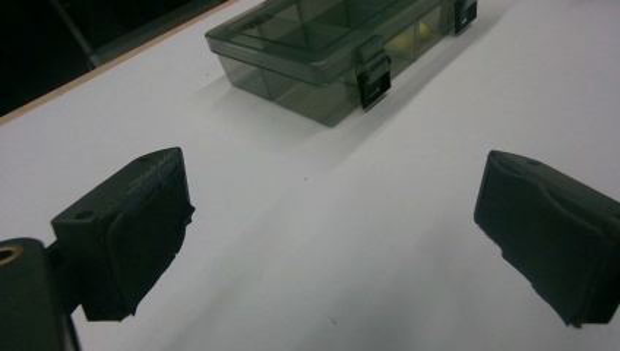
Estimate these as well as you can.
Which has more distance from the camera: point (24, 253) or point (76, 59)? Point (76, 59)
Identify whichever of point (103, 325) and point (339, 92) lies farther from the camera. Point (339, 92)
Work out how far point (151, 316) is from the camera's viewpoint. A rough figure will do. 140 millimeters
